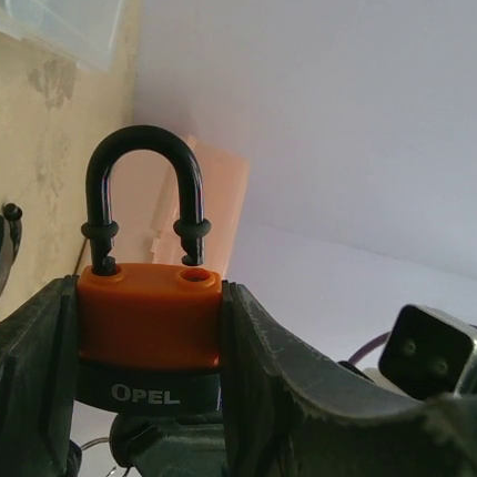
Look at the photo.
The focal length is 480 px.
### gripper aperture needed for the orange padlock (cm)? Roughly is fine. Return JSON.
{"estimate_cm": 4}

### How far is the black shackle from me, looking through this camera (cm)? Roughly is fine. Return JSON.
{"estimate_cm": 12}

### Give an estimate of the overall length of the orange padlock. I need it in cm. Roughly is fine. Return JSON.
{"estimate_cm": 8}

